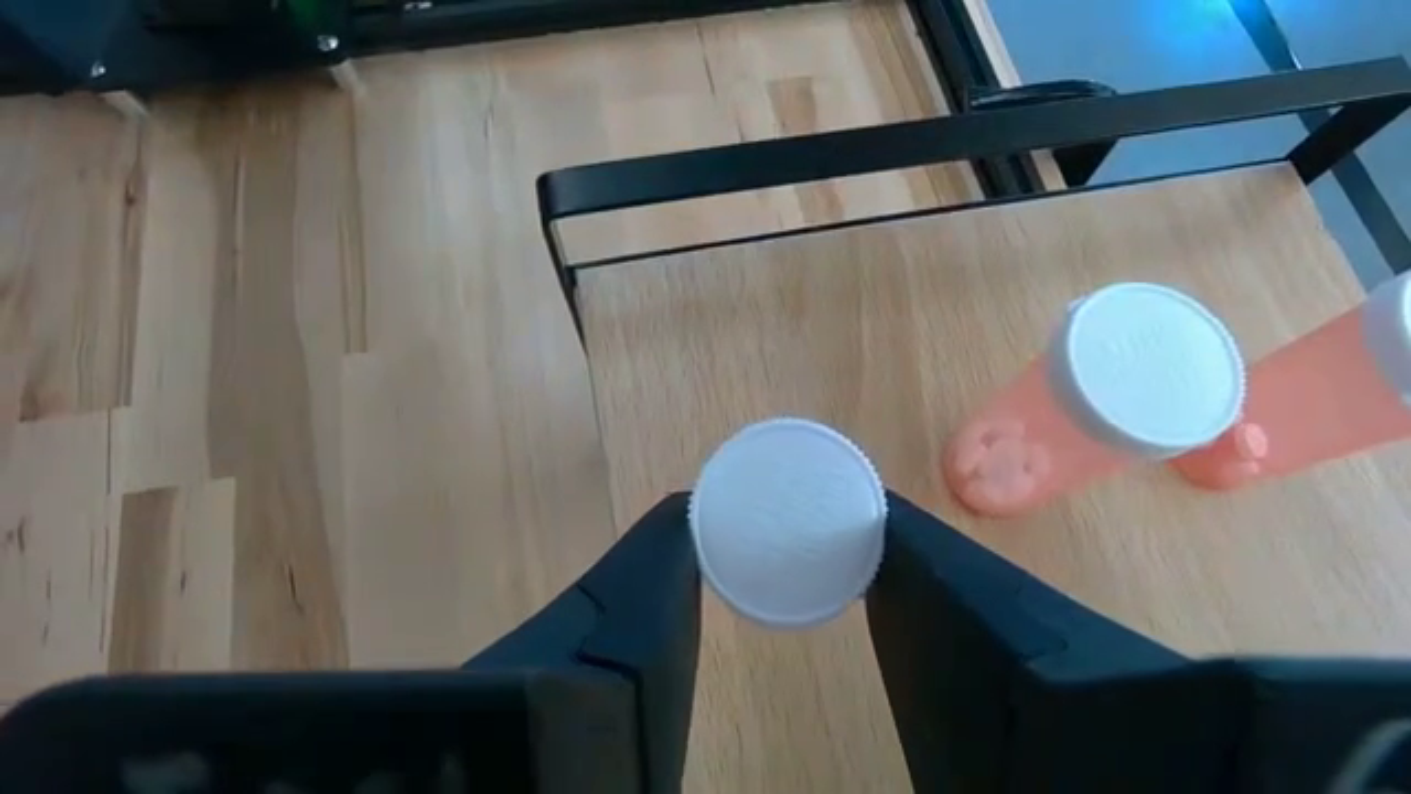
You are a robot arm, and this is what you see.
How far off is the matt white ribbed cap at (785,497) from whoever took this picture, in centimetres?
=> Roughly 9.3 centimetres.
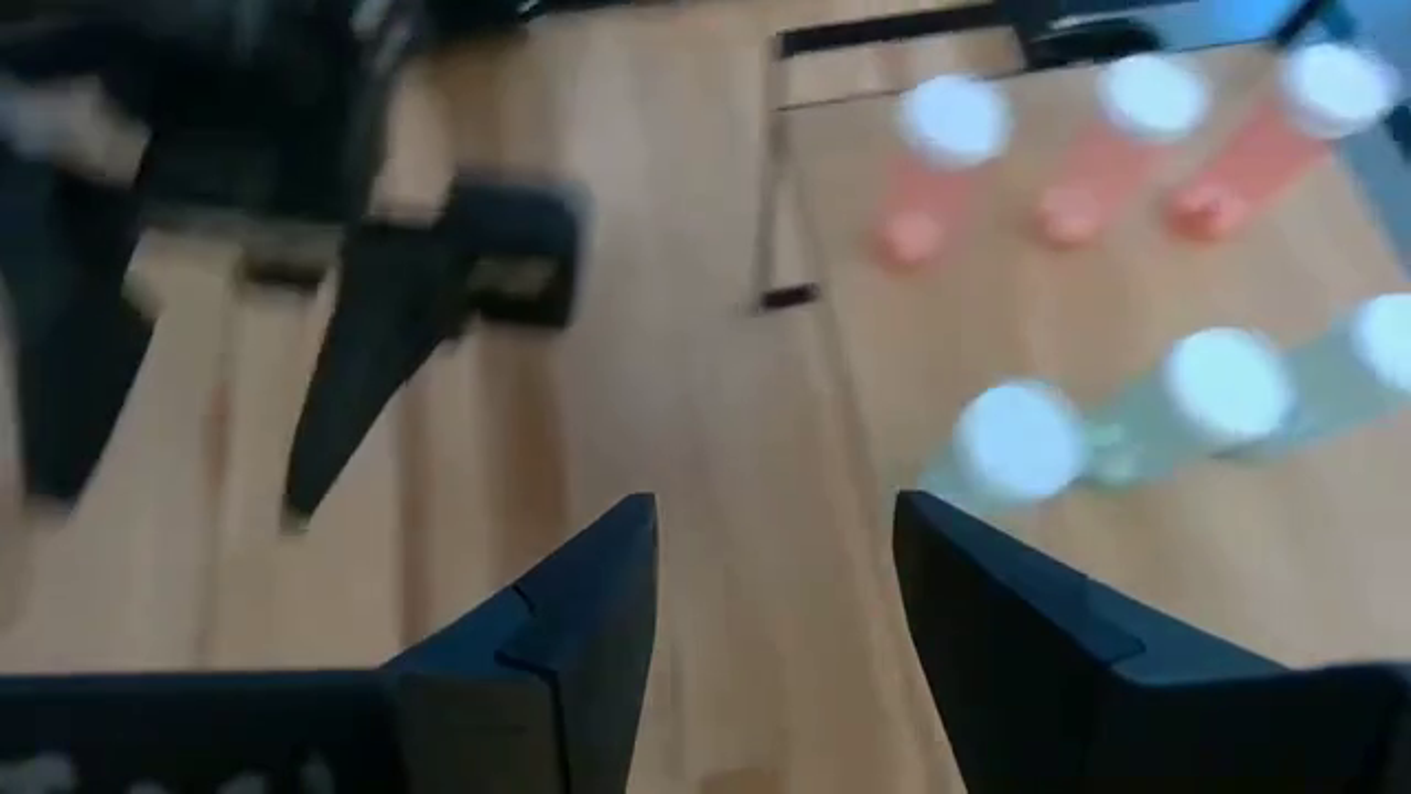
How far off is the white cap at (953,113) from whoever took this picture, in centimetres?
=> Roughly 18.8 centimetres.
